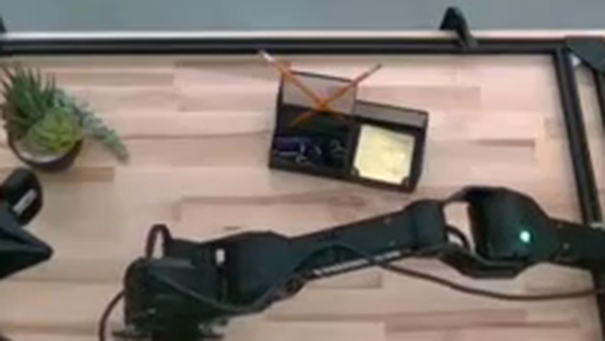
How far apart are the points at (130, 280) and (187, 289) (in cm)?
6.5
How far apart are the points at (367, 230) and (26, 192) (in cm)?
37.8
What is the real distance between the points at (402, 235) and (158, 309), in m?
0.27
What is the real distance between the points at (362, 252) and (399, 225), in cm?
4.5
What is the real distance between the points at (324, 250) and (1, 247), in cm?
32.2
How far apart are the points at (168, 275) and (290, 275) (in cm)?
12.7
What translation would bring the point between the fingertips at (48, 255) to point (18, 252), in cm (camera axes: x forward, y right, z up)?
-0.4, -2.9, 0.3
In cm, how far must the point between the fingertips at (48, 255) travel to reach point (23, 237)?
3.4
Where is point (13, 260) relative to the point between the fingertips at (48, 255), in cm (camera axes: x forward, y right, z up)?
0.3, -3.6, -0.5
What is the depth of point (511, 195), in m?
0.78
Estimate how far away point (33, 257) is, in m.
0.79
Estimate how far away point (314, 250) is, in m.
0.79
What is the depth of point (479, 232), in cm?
77.3
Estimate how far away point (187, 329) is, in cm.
92.0
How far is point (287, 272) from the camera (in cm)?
79.1
